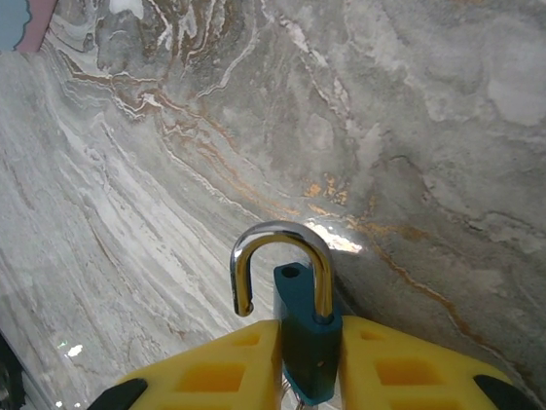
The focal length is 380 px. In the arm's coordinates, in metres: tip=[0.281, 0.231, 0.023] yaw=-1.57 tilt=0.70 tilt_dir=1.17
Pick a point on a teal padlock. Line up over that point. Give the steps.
Teal padlock: at (307, 343)
Spot straight below the gripper: (310, 336)
Gap right in the image: about 0.004 m
Gap up in the image: about 0.003 m
Image right, in the arm's axes = (cos(yaw), sin(yaw)) = (cos(-1.57), sin(-1.57)) = (0.001, -1.000)
Image up, in the arm's axes = (-sin(yaw), cos(yaw)) = (1.000, 0.001)
Move = gap right * image right + gap up * image up = 0.004 * (0.001, -1.000) + 0.003 * (1.000, 0.001) = (0.003, -0.004) m
Goal = tip + move = (0.281, 0.231) + (0.003, -0.004) = (0.284, 0.227) m
Distance to move = sqrt(0.003^2 + (-0.004)^2) = 0.005 m
Lined up to begin with (within 0.02 m)? 0.005 < 0.02, so yes
